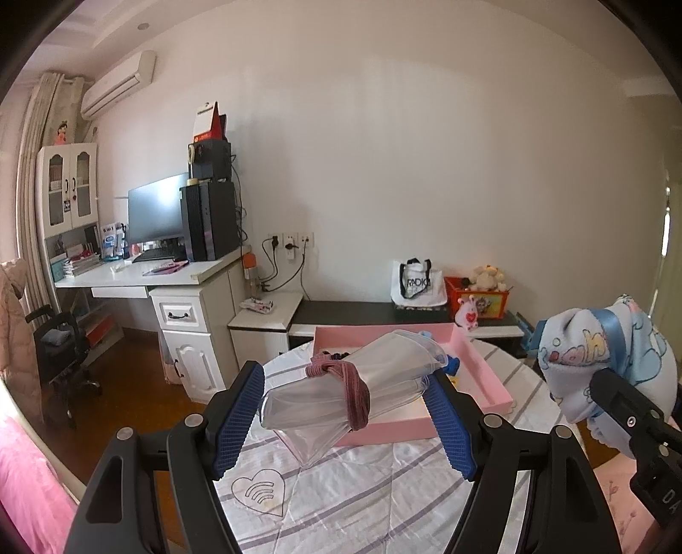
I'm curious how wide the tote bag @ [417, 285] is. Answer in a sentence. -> Edge to edge, the tote bag @ [417, 285] spans 30 cm.
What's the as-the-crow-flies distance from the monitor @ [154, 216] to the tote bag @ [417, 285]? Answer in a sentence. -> As the crow flies, the monitor @ [154, 216] to the tote bag @ [417, 285] is 170 cm.
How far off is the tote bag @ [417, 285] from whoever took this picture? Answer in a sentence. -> The distance from the camera to the tote bag @ [417, 285] is 145 cm.
